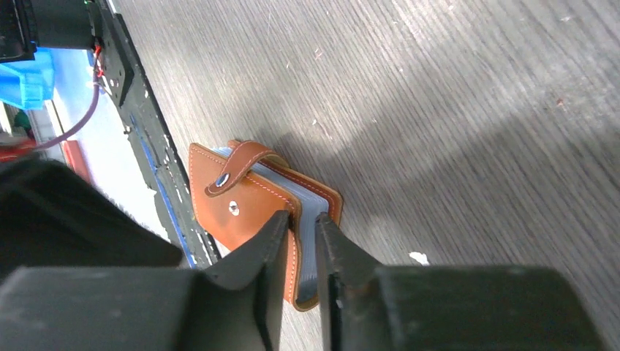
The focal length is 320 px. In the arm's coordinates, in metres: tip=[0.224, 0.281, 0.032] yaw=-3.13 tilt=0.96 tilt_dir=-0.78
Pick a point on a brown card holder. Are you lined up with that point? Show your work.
Brown card holder: at (237, 199)
Where the gripper would land if lowered straight down: (299, 217)
Gap right in the image ≈ -0.044 m
Gap up in the image ≈ 0.000 m
Image right, in the arm's axes = (cos(yaw), sin(yaw)) = (cos(-3.13), sin(-3.13)) = (-1.000, -0.012)
Image up, in the arm's axes = (-sin(yaw), cos(yaw)) = (0.012, -1.000)
Move = gap right × image right + gap up × image up = -0.044 × (-1.000, -0.012) + 0.000 × (0.012, -1.000) = (0.044, 0.001) m
New position = tip + move = (0.224, 0.281) + (0.044, 0.001) = (0.268, 0.282) m
Distance to move = √(0.044² + 0.001²) = 0.044 m
Lined up (within 0.02 m)? 0.044 ≥ 0.02, so no
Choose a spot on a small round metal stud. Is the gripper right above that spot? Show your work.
Small round metal stud: at (222, 179)
Where the gripper would land if lowered straight down: (299, 217)
Gap right in the image ≈ -0.047 m
Gap up in the image ≈ 0.013 m
Image right, in the arm's axes = (cos(yaw), sin(yaw)) = (cos(-3.13), sin(-3.13)) = (-1.000, -0.012)
Image up, in the arm's axes = (-sin(yaw), cos(yaw)) = (0.012, -1.000)
Move = gap right × image right + gap up × image up = -0.047 × (-1.000, -0.012) + 0.013 × (0.012, -1.000) = (0.047, -0.012) m
New position = tip + move = (0.224, 0.281) + (0.047, -0.012) = (0.271, 0.269) m
Distance to move = √(0.047² + (-0.012)²) = 0.049 m
Lined up (within 0.02 m)? 0.049 ≥ 0.02, so no
